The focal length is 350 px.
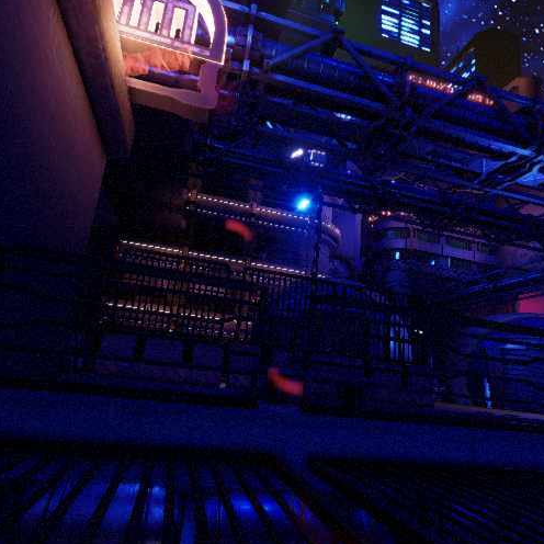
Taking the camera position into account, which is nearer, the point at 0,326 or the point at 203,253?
the point at 0,326

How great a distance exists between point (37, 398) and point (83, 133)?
5022 millimetres

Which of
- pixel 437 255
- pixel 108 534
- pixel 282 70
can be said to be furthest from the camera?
pixel 437 255

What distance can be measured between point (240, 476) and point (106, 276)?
24.9 metres

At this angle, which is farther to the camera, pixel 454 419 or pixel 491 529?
pixel 454 419

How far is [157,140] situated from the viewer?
1601cm

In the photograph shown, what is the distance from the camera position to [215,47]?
8.32 metres

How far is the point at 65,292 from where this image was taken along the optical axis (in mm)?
6255

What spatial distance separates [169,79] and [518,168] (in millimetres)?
13220

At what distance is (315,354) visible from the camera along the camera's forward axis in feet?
26.5

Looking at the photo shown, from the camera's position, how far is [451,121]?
12.1 m

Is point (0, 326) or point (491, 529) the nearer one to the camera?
point (491, 529)

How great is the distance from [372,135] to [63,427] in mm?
12873

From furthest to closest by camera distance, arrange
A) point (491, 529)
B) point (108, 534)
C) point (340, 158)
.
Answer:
point (340, 158) → point (108, 534) → point (491, 529)

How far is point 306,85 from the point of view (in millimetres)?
10388

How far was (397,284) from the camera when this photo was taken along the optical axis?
1445 inches

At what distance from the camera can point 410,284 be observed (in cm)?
3711

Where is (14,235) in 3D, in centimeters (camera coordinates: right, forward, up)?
(-316, 422, 44)

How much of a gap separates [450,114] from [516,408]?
1424cm

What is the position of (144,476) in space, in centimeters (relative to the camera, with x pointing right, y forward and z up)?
(-84, 218, -135)

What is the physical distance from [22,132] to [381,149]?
11.2 m

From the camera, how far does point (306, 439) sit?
10.7ft

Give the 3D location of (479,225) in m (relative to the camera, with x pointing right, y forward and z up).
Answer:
(12.95, 22.73, 2.80)
